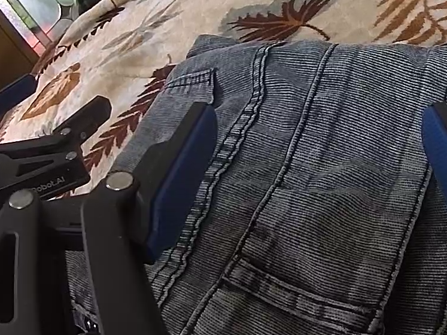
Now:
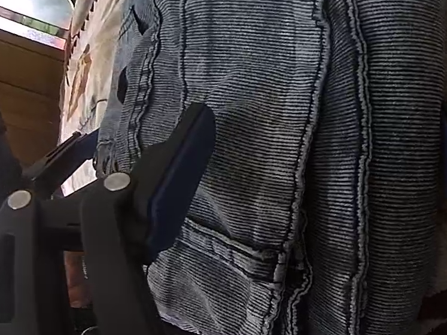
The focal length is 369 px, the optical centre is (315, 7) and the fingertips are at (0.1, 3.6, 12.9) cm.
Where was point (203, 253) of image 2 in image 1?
[278, 307]
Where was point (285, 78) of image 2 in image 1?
[388, 181]
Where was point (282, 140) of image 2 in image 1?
[387, 225]
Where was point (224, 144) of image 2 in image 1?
[331, 219]
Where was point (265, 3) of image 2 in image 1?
[386, 121]
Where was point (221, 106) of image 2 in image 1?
[330, 188]
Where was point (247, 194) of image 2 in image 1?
[350, 261]
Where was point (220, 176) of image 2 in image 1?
[325, 243]
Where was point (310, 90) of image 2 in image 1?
[416, 193]
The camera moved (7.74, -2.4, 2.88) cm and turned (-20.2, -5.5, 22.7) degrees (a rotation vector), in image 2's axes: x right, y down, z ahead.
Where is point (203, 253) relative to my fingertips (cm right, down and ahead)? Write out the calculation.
In image 1: (278, 307)
Lens distortion: too large to triangulate
Estimated depth ≈ 11.0 cm
Right of the camera ≈ -4.2 cm
Down from the camera ≈ 9.1 cm
From the fingertips = (right, down, depth) − fingertips = (-4.2, 9.1, 11.0) − (0.1, 3.6, 12.9) = (-4.3, 5.5, -1.9) cm
Is that point where the fingertips would close? no
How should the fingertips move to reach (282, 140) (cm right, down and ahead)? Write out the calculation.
In image 1: (387, 225)
Lens distortion: too large to triangulate
Estimated depth ≈ 11.7 cm
Right of the camera ≈ -1.1 cm
Down from the camera ≈ 4.4 cm
From the fingertips = (right, down, depth) − fingertips = (-1.1, 4.4, 11.7) − (0.1, 3.6, 12.9) = (-1.2, 0.8, -1.2) cm
Is that point where the fingertips would close? yes
